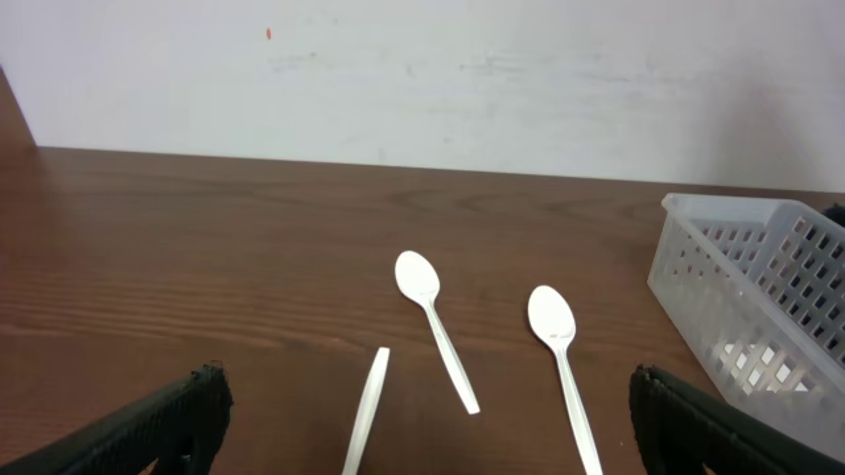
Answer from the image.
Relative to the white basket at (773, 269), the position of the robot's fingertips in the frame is lower.
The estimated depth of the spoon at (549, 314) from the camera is 35.5 centimeters.
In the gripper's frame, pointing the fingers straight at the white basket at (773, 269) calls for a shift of 31.7 centimeters to the right and 12.4 centimeters down.
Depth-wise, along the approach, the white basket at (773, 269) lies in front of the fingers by 26.5 centimeters.
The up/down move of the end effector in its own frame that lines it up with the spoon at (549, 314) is 14.1 centimeters down.
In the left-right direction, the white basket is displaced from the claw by 31.7 centimeters to the right.
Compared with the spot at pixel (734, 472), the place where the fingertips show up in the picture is higher.
